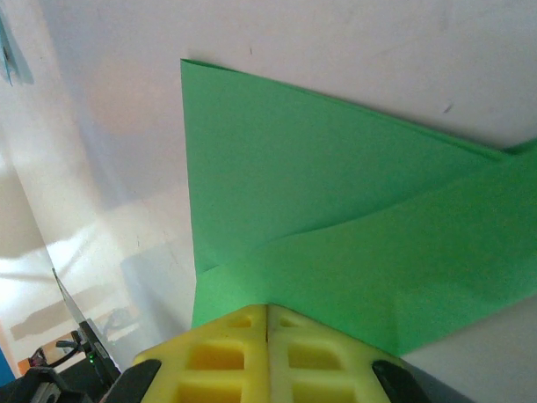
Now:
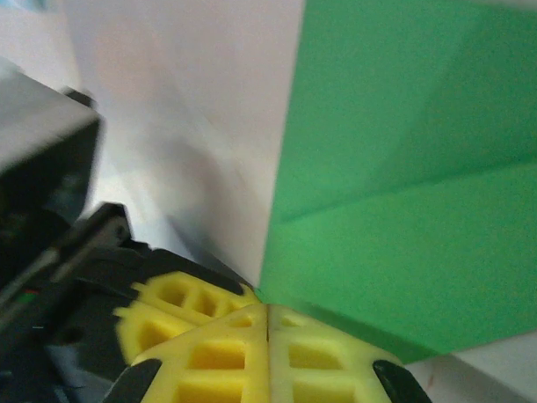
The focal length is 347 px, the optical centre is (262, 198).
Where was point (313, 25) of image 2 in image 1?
[193, 147]
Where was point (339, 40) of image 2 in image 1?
[211, 164]
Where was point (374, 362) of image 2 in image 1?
on the gripper
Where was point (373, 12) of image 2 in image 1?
[225, 149]
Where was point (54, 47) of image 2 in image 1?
[33, 112]
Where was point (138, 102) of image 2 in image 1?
[97, 175]
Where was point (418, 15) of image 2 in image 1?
[252, 159]
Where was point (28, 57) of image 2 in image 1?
[16, 116]
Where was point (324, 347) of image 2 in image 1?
on the gripper
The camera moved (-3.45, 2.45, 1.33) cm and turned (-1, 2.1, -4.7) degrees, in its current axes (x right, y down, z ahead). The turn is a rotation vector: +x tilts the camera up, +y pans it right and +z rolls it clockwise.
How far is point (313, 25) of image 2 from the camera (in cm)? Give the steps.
Same point in image 1: (193, 147)
Lens distortion: small
With the camera's turn undone = (193, 147) rotated by (1, -2.1, 4.7) degrees = (184, 134)
Shift in x = 184 - 313 = -129 px
Pixels from centre = 184 - 262 = -78 px
Depth = (focal length × move right - pixels from centre × move ahead) / shift = (347 × (-3.45) - (-78) × 1.33) / (-129) = (-1197.15 - (-103.74)) / (-129) = -1093.41 / (-129) = 8.5 cm
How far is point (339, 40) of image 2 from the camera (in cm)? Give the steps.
Same point in image 1: (211, 164)
Lens distortion: small
With the camera's turn undone = (211, 164) rotated by (1, -2.1, 4.7) degrees = (201, 153)
Shift in x = 201 - 339 = -138 px
Pixels from centre = 201 - 262 = -61 px
Depth = (focal length × move right - pixels from centre × move ahead) / shift = (347 × (-3.45) - (-61) × 1.33) / (-138) = (-1197.15 - (-81.13)) / (-138) = -1116.02 / (-138) = 8.1 cm
